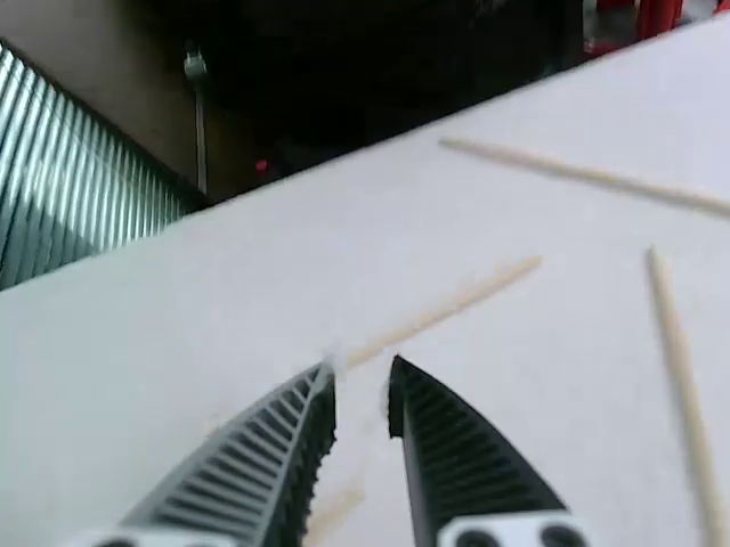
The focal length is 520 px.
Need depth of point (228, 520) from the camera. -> 3.3 in
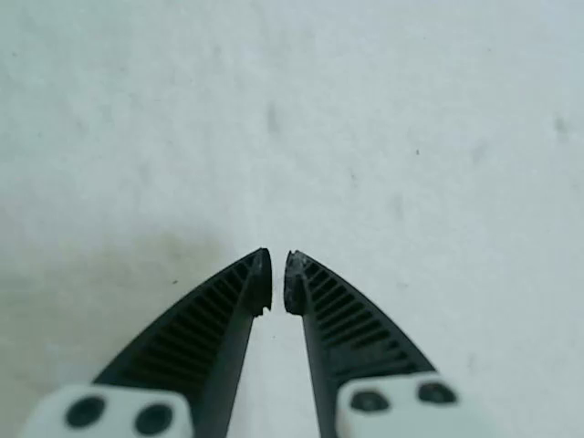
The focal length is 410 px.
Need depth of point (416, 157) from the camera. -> 7.2 in
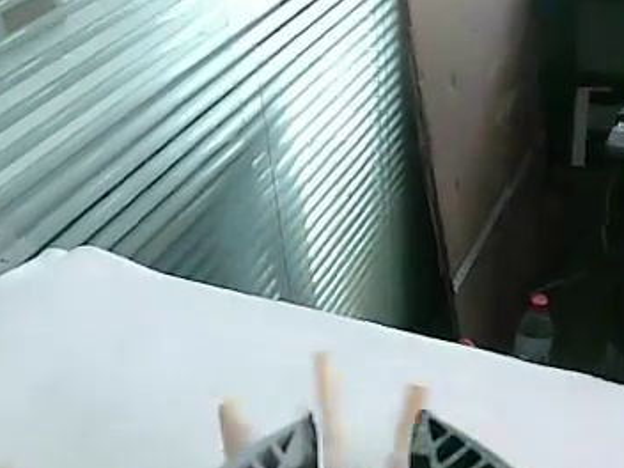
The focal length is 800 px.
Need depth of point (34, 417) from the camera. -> 15.7 in
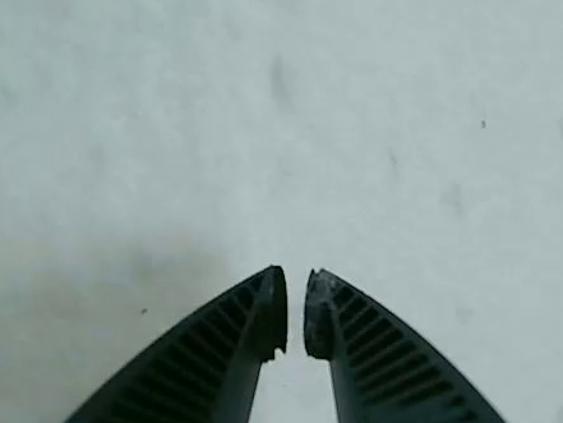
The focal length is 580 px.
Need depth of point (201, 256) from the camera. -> 5.8 in
